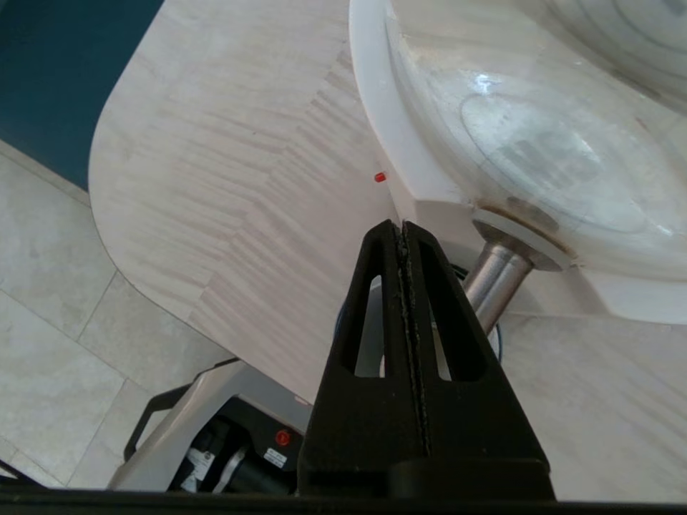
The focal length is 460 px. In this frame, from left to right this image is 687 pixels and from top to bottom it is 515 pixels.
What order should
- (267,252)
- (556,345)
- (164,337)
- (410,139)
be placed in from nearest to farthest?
(410,139) < (556,345) < (267,252) < (164,337)

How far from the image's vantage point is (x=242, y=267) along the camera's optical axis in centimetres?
40.6

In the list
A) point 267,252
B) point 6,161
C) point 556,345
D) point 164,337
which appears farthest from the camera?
point 6,161

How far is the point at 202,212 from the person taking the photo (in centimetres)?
41.9

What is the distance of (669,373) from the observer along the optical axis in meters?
0.336

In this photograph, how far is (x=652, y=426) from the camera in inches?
13.17

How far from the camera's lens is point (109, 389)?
4.185 ft

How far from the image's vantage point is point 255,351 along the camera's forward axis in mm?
397

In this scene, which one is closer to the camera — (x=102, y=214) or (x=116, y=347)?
(x=102, y=214)

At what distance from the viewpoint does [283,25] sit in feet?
1.390

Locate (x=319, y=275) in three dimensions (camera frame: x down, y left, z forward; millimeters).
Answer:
(15, 21, 393)

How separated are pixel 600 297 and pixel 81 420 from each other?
4.810 ft

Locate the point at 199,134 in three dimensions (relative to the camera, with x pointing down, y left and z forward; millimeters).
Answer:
(-113, 133, 428)

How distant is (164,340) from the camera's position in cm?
126.1

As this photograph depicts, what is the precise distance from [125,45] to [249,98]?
1.698 ft

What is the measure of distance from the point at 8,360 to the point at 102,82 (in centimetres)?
98.7

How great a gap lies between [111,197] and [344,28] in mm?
266

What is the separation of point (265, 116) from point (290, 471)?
74.7 cm

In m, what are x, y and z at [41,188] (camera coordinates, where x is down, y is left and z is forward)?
(-0.206, 0.901, 1.387)

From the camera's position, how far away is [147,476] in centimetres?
92.9

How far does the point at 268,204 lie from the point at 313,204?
1.61 inches

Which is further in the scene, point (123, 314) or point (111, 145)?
point (123, 314)
